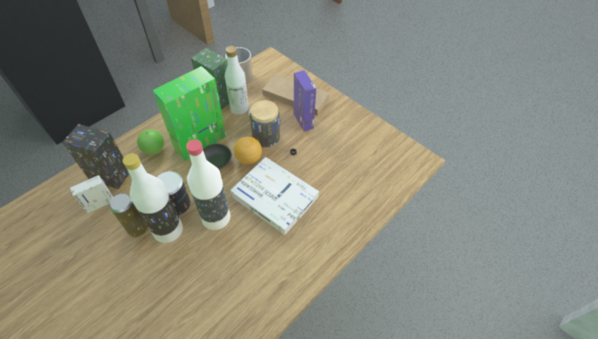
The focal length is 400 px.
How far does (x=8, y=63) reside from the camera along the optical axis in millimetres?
1928

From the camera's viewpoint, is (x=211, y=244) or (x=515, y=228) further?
(x=515, y=228)

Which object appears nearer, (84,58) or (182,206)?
(182,206)

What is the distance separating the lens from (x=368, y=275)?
1939mm

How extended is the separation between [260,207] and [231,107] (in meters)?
0.395

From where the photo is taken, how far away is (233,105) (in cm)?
126.0

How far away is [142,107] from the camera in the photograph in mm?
2583

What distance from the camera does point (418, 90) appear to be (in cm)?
272.8

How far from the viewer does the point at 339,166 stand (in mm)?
1171

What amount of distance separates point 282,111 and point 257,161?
21.6 cm

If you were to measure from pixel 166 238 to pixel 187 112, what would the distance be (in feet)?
1.087

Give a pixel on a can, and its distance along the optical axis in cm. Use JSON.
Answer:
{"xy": [127, 215], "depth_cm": 93.8}

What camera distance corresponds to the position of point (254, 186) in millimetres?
1086

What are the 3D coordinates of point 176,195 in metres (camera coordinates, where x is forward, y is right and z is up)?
(0.994, -0.307, -0.066)

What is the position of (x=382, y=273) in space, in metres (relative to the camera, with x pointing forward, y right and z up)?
(1.945, 0.410, -0.510)

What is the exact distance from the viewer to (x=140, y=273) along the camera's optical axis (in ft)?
3.174

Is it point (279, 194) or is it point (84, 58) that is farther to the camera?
point (84, 58)

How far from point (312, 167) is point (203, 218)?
349mm

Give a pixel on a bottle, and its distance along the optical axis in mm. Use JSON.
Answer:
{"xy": [206, 188], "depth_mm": 890}

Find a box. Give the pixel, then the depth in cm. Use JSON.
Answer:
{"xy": [92, 194], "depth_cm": 102.4}
